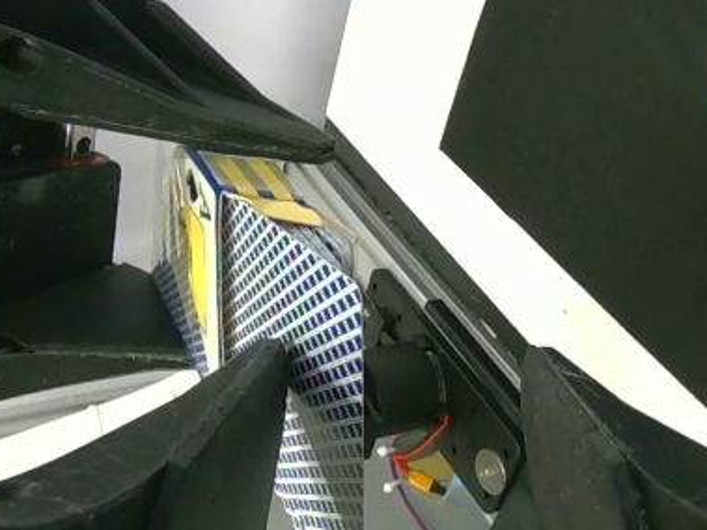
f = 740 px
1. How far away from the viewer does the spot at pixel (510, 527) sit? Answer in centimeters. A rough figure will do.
47 centimeters or so.
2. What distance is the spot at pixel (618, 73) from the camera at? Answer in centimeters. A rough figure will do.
Approximately 37 centimeters.
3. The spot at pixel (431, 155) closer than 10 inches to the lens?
no
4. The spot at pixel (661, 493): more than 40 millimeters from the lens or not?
yes
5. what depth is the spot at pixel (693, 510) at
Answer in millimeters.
It's 64 millimeters away.
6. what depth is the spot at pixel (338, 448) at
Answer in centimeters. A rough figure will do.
Roughly 14 centimeters.
